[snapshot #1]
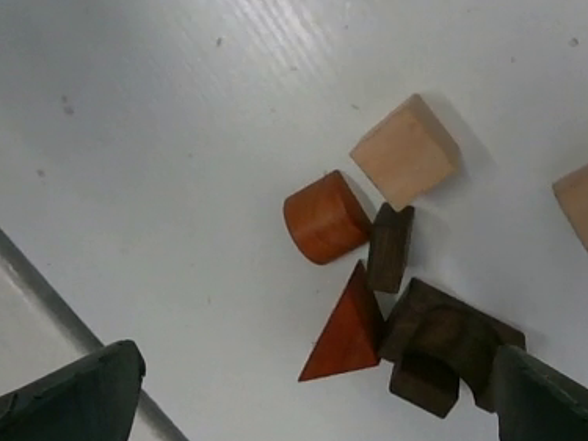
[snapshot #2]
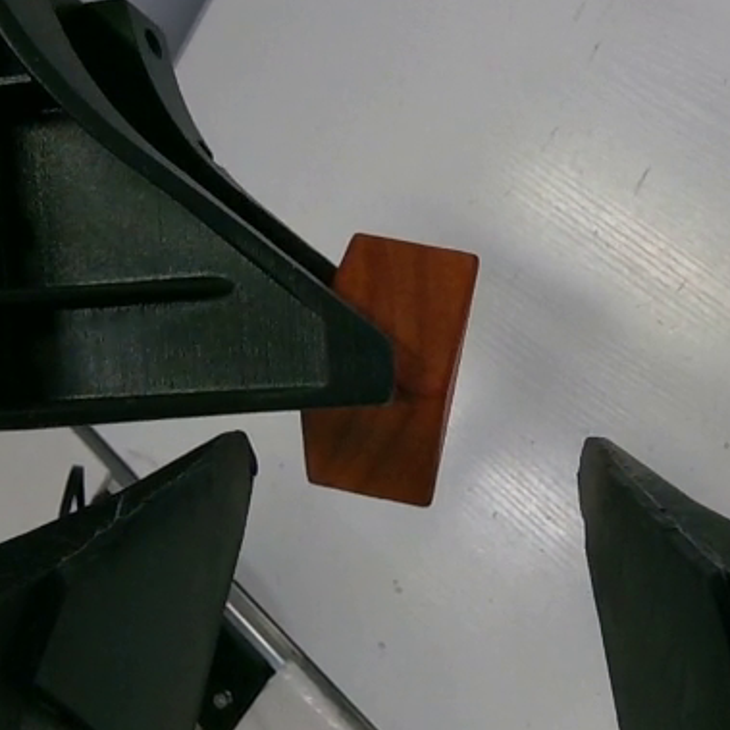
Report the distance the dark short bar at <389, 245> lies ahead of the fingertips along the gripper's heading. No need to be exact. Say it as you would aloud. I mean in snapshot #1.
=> Eighty-nine millimetres.
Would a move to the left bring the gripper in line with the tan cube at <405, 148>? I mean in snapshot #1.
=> No.
